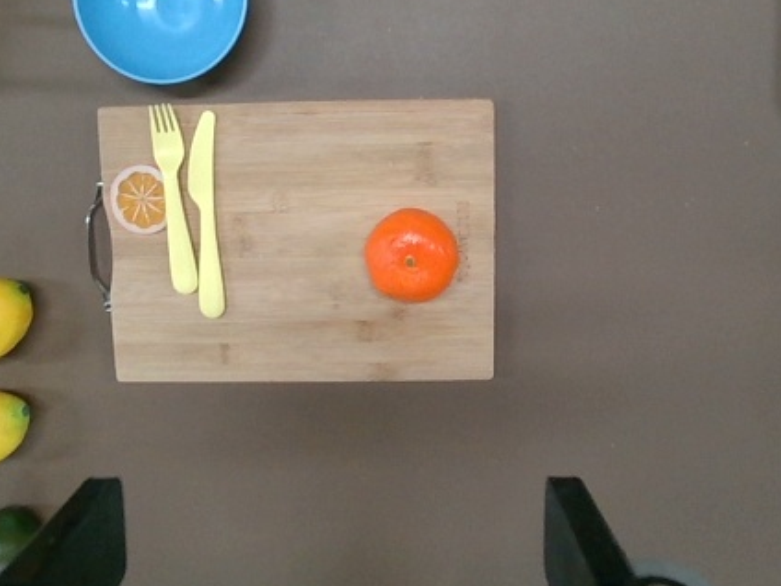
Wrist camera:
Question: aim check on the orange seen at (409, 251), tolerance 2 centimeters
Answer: No.

